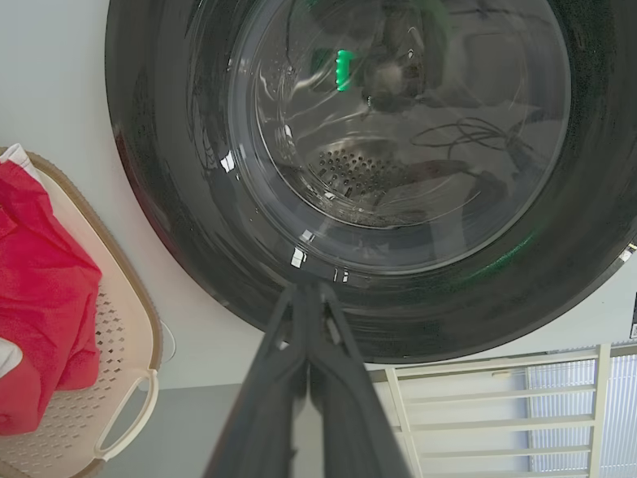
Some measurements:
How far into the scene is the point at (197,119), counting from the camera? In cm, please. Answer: Looks like 32.5 centimetres.
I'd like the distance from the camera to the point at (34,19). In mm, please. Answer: About 322 millimetres.
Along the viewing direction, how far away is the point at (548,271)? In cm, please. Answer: Looks like 34.4 centimetres.
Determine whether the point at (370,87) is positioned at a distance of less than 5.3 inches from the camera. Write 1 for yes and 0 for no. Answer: 0
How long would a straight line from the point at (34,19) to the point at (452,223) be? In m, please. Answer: Approximately 0.408 metres.
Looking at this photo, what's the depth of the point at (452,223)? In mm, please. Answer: It's roughly 369 millimetres from the lens.
